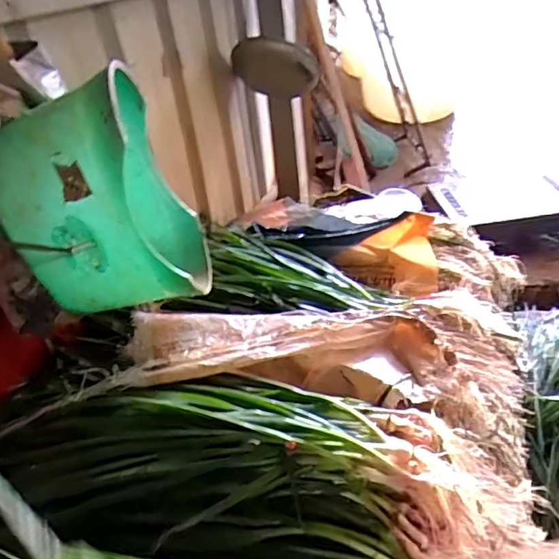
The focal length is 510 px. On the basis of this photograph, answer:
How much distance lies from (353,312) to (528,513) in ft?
1.213

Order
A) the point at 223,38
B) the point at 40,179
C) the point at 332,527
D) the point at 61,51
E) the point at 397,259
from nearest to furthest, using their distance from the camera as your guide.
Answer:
the point at 332,527 < the point at 40,179 < the point at 61,51 < the point at 397,259 < the point at 223,38

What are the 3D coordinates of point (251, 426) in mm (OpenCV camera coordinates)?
(-30, 157, 540)

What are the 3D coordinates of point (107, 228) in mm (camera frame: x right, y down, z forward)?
(-206, -61, 609)

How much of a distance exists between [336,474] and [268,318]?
291 millimetres

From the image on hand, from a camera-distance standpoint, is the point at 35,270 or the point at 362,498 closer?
the point at 362,498

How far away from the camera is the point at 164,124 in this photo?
1.183 metres

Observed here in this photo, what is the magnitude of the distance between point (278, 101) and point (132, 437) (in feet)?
3.982

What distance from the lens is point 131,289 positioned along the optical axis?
66.4 centimetres

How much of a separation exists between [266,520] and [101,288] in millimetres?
346

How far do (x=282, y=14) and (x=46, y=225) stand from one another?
3.725 ft

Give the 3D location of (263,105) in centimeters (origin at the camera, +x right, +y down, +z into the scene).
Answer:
(-4.7, -51.8, 155.1)

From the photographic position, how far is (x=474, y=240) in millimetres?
1202

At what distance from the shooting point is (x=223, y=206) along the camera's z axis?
144.1cm

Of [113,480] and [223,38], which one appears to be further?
[223,38]

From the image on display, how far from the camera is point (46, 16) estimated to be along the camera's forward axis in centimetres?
87.7

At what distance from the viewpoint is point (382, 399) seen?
63.2 centimetres

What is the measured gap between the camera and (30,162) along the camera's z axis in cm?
58.2

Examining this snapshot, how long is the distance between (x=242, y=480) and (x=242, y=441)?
40 millimetres

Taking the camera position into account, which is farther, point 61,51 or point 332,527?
point 61,51

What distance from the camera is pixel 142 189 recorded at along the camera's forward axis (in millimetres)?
767

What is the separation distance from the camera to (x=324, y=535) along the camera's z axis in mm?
509

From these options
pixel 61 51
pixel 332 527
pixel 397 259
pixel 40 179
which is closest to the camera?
pixel 332 527
